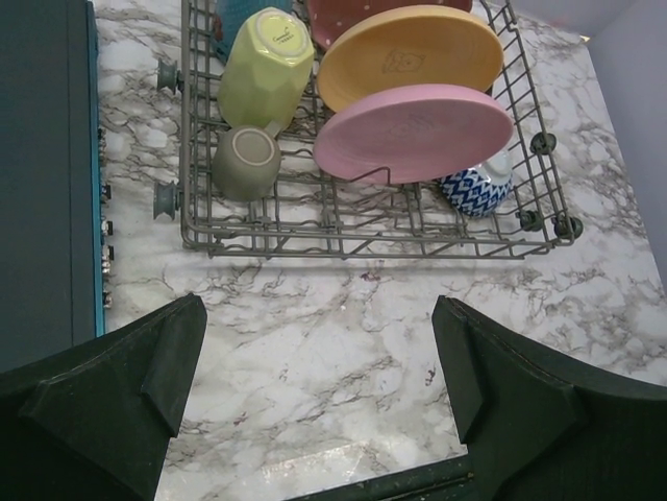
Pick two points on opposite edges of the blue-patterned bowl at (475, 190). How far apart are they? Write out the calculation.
Physical size ≈ 8.4 cm
Edge pixels: (451, 203), (511, 176)
Size in pixels = √((511 − 451)² + (203 − 176)²) = 66 px
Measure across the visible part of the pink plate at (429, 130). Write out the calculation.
Physical size ≈ 18.3 cm
Edge pixels: (313, 146), (511, 121)
Size in pixels = √((511 − 313)² + (146 − 121)²) = 200 px
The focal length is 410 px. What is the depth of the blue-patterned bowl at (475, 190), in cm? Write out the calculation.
Distance from the camera = focal length × physical size / size in pixels = 410 × 8.4 / 66 = 52.2 cm
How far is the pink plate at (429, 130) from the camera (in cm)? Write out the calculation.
Distance from the camera = focal length × physical size / size in pixels = 410 × 18.3 / 200 = 37.5 cm
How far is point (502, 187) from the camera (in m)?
0.525
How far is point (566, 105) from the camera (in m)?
0.742
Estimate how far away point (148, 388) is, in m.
0.107
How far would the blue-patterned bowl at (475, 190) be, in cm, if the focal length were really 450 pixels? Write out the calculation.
Distance from the camera = focal length × physical size / size in pixels = 450 × 8.4 / 66 = 57.3 cm
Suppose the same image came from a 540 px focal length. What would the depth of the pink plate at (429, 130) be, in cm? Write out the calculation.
Distance from the camera = focal length × physical size / size in pixels = 540 × 18.3 / 200 = 49.4 cm
